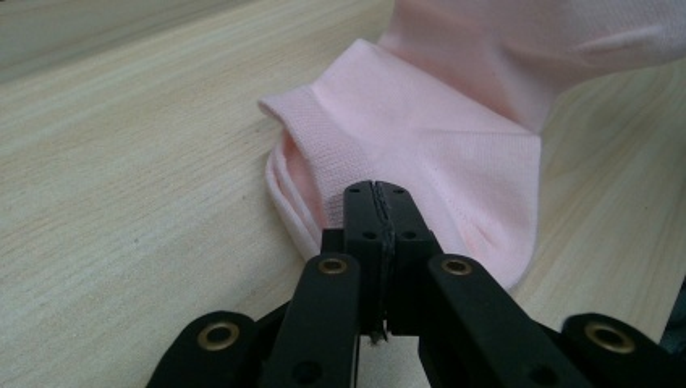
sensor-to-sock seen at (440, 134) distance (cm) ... 13.1
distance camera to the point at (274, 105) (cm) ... 11.4
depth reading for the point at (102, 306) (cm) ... 9.2
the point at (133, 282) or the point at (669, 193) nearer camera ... point at (133, 282)
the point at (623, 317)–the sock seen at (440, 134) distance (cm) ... 9.3
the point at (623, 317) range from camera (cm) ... 12.5
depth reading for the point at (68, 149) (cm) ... 11.1
